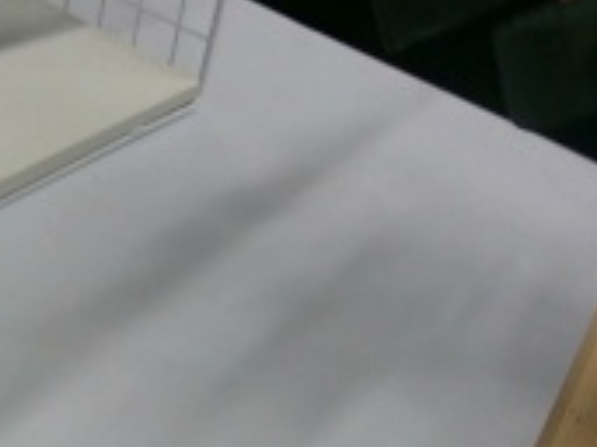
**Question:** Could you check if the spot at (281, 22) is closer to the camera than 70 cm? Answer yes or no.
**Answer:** yes

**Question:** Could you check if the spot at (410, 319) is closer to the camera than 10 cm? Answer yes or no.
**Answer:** no

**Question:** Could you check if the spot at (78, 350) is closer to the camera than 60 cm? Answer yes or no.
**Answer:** yes

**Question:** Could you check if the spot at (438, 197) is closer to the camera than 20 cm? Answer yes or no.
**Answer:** no

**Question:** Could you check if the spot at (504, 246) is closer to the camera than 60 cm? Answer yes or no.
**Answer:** yes

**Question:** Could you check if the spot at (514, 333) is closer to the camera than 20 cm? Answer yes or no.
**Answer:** no

